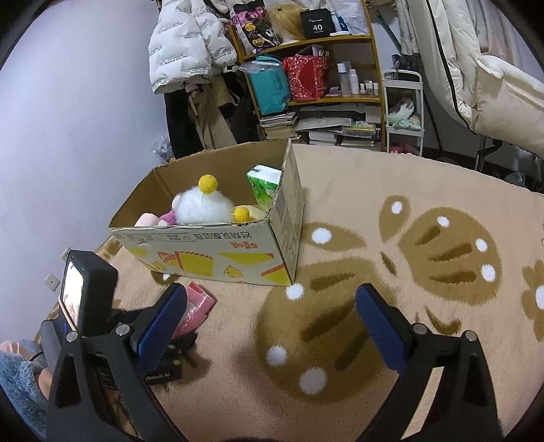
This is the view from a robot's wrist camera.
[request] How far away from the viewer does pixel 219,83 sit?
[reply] 970 mm.
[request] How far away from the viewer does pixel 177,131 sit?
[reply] 1017 mm.
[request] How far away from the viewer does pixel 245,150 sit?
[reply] 268 mm.
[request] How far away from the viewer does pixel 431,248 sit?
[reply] 205 mm.
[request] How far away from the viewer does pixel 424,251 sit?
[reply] 206 mm.
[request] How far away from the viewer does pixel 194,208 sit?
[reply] 174 mm.
